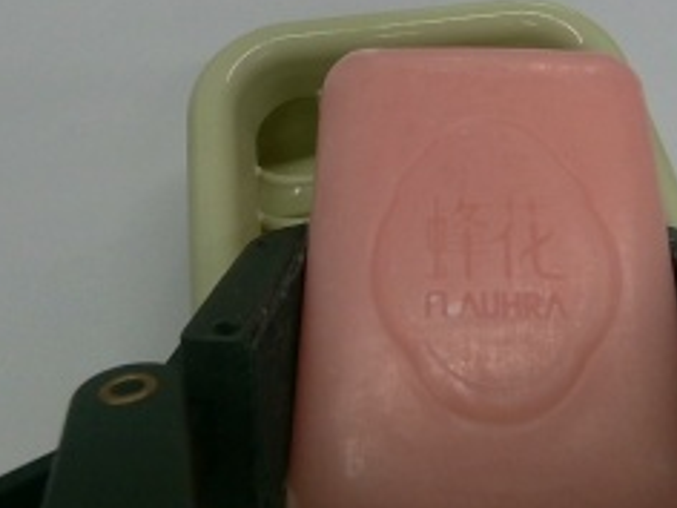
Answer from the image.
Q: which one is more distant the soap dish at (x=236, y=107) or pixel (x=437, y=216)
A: the soap dish at (x=236, y=107)
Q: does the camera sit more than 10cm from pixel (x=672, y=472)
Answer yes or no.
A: no
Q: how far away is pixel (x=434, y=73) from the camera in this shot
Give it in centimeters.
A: 8.9cm
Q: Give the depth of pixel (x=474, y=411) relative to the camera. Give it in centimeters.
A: 7.3cm
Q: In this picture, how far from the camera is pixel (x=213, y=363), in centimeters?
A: 7.0cm
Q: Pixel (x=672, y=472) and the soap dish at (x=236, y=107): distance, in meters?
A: 0.092m
